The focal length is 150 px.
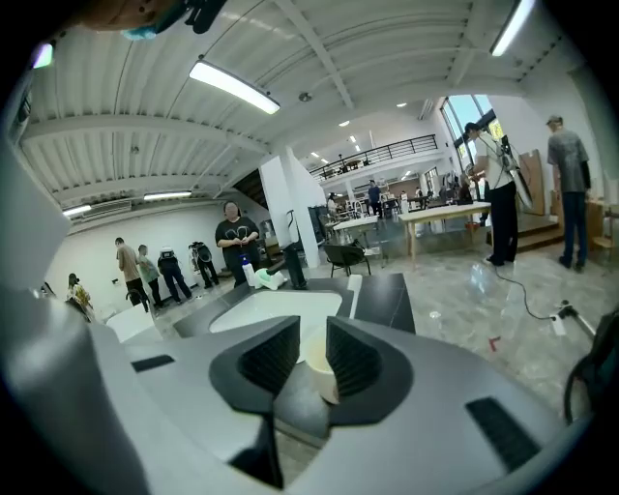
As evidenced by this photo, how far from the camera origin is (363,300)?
376 mm

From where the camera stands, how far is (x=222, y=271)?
4.345m

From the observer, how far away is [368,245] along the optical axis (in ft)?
7.739

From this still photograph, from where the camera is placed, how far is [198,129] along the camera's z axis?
145.7 centimetres

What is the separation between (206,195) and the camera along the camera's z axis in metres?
4.008

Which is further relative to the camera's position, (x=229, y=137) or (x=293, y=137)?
(x=293, y=137)

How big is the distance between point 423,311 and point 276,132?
3.426m

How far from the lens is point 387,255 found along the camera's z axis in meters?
2.307

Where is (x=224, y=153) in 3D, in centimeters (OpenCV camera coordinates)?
(-170.0, -187.4, 243.2)

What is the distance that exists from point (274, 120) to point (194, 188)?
110.35 inches

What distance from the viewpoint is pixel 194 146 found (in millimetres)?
1845

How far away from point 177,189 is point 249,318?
168.38 inches

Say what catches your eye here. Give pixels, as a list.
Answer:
- ribbed ceiling (145,145)

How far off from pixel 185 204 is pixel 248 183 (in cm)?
198.4

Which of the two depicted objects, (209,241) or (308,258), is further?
(209,241)

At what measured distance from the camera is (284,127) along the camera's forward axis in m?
2.219

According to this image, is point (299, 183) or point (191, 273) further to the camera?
point (191, 273)

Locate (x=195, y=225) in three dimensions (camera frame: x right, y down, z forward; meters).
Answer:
(-3.518, -0.613, 3.868)
